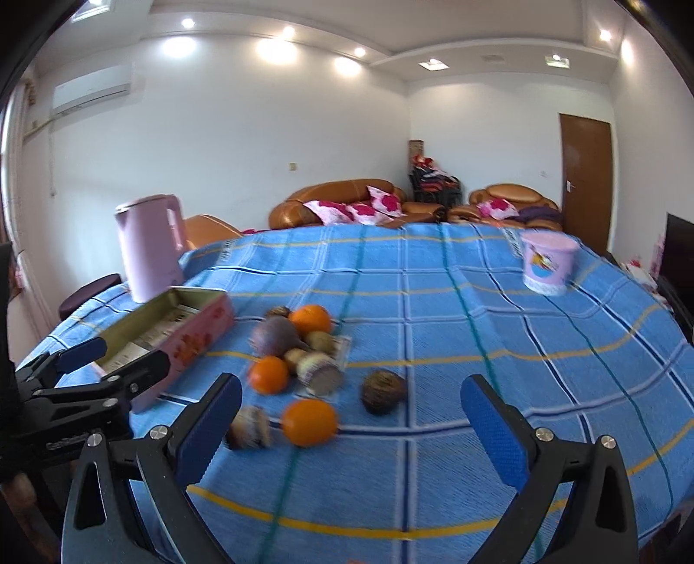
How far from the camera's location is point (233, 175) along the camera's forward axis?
7.215ft

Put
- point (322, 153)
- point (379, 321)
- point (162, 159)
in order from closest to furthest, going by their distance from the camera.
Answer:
point (379, 321), point (162, 159), point (322, 153)

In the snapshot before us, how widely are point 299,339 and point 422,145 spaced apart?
4718 millimetres

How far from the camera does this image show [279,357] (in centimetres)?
24.2

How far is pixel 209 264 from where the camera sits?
54.4 cm

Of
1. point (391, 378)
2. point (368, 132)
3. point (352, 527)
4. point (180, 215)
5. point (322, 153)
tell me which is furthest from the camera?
point (368, 132)

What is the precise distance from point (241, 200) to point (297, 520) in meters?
2.693

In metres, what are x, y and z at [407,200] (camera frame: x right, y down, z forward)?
(0.928, -1.577, 4.004)

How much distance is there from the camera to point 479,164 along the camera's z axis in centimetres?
341.3

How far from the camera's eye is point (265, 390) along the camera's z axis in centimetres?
21.0

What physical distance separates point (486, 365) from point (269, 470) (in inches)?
8.05

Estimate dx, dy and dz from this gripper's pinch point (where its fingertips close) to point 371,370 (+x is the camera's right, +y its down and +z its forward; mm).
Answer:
(18, 30, 113)

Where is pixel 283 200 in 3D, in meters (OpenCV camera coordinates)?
(-0.716, -1.063, 2.683)

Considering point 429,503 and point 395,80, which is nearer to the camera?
point 429,503

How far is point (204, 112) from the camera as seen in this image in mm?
1748

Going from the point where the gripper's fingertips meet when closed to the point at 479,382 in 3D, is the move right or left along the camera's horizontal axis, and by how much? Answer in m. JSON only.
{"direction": "right", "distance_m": 0.053}

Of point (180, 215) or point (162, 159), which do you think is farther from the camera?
point (162, 159)

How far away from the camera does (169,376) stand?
0.756 ft

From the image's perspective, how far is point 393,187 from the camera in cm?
348.1

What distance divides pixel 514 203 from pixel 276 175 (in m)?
3.055

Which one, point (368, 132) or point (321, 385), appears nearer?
point (321, 385)

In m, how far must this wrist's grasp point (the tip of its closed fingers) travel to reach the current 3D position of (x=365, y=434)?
0.081

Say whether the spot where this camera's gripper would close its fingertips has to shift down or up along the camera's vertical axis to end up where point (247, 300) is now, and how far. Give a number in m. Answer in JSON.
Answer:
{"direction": "up", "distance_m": 0.033}

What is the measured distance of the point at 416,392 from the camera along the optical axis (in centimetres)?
21.0

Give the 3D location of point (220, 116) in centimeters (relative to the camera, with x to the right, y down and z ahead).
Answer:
(-123.9, -174.5, 188.1)

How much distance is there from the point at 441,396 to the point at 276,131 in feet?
9.780

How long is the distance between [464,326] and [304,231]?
1.271 feet
